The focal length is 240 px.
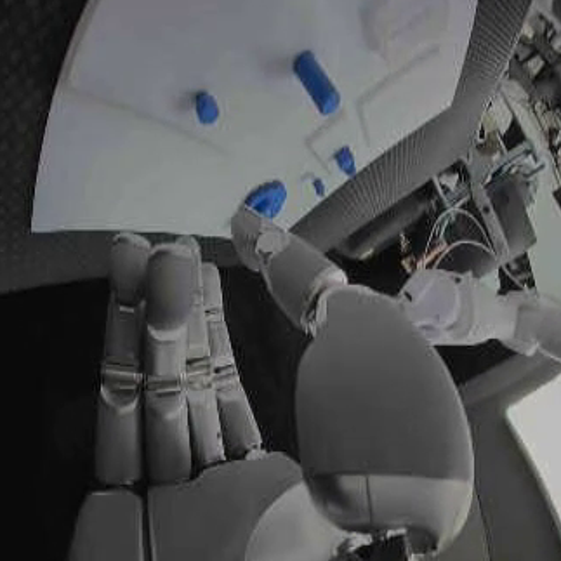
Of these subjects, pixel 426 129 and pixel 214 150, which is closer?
pixel 214 150

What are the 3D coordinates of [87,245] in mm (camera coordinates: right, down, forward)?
(-195, -35, 188)

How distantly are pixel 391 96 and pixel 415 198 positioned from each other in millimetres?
1356

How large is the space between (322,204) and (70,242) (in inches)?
15.74

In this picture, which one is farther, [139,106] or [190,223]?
[190,223]

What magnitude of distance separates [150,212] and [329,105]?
177 millimetres

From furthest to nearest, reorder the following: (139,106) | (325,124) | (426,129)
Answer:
(426,129) → (325,124) → (139,106)

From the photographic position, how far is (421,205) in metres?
1.344

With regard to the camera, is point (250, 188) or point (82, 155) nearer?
point (82, 155)

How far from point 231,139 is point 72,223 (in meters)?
0.152

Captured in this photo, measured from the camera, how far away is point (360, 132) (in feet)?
0.900

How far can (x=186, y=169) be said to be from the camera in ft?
0.628

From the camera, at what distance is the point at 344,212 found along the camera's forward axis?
1.828 ft

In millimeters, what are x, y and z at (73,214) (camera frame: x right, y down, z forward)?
(-169, -51, 145)

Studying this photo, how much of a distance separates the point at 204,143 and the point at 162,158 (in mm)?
36

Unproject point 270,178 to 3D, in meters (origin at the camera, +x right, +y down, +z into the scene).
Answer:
(-0.012, -0.099, 0.274)

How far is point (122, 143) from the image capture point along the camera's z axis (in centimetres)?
13.2

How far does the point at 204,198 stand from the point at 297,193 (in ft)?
0.510

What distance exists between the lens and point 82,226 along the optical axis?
0.530ft

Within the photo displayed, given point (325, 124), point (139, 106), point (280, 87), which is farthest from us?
point (325, 124)

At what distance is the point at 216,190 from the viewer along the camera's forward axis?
24.1cm

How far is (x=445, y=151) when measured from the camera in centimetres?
48.8

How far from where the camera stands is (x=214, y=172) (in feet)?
0.708
